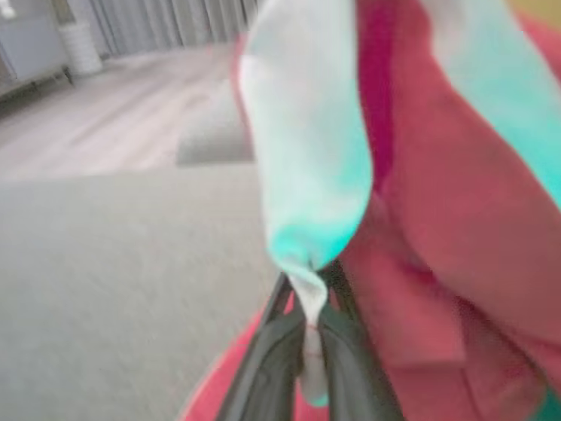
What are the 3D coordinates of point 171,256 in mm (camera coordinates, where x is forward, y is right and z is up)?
(228, -66, -28)

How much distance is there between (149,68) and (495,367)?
10.427 feet

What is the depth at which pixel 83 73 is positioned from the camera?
294.8cm

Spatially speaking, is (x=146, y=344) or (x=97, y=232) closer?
(x=146, y=344)

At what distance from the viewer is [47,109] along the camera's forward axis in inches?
90.58

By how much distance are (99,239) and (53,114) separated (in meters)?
2.267

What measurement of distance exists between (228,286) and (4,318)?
127 mm

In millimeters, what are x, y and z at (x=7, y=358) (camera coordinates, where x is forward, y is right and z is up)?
(183, -134, -72)

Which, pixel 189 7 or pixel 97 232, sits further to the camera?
pixel 189 7

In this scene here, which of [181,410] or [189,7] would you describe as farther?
[189,7]

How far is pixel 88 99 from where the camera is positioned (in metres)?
2.350

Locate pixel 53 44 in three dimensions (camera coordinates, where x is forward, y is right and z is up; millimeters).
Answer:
(2587, -1493, 1088)

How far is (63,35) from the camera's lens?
2783 mm

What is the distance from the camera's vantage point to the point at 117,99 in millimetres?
2242

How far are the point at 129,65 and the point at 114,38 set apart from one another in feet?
2.153

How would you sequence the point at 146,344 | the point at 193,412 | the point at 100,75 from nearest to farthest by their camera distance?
1. the point at 193,412
2. the point at 146,344
3. the point at 100,75

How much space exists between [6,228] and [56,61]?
2.808m

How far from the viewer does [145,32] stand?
3497mm

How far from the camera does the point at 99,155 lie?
4.991 feet

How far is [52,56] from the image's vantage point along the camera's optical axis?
8.471 feet

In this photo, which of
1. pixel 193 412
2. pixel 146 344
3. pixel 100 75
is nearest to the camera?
pixel 193 412

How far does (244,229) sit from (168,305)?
0.230 feet

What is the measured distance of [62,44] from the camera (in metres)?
2.665
